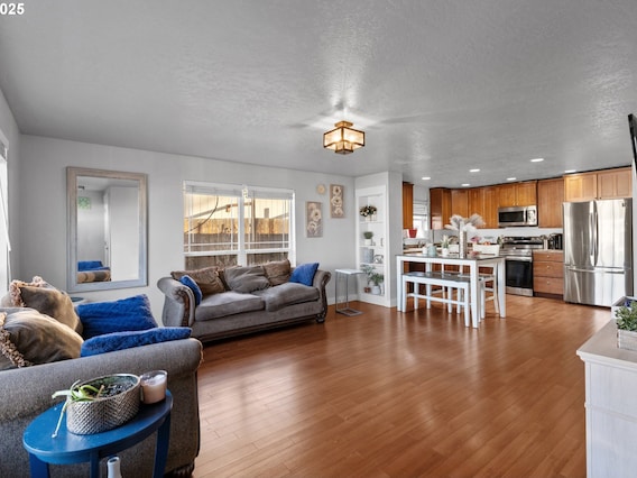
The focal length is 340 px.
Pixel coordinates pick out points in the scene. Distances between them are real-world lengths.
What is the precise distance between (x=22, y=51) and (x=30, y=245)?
2493mm

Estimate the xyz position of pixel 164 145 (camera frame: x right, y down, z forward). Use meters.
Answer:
(-1.86, -1.14, 4.18)

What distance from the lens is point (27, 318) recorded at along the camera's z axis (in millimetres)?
1673

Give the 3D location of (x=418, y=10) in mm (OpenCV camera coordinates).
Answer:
(490, -1110, 1625)

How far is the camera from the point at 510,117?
10.2 feet

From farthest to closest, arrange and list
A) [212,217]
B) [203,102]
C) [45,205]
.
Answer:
[212,217] → [45,205] → [203,102]

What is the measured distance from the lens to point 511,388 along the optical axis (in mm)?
2680

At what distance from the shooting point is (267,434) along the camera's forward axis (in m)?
2.17

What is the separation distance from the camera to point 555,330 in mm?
4253

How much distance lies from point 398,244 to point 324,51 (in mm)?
4404

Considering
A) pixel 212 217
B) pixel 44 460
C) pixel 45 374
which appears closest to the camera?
pixel 44 460

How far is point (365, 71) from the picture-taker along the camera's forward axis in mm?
2237

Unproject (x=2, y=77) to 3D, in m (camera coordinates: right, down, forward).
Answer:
(-2.16, -1.10, 2.40)

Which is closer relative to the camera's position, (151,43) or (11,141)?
(151,43)

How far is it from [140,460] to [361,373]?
1916mm

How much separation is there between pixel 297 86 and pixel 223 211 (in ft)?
9.95

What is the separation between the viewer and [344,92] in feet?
8.43

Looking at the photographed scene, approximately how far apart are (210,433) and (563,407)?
2.46 m

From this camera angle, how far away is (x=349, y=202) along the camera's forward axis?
6.46 metres

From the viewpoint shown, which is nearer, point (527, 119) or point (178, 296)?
point (527, 119)

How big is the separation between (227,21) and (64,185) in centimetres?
331

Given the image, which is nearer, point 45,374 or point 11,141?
point 45,374

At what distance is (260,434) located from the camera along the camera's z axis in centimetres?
217
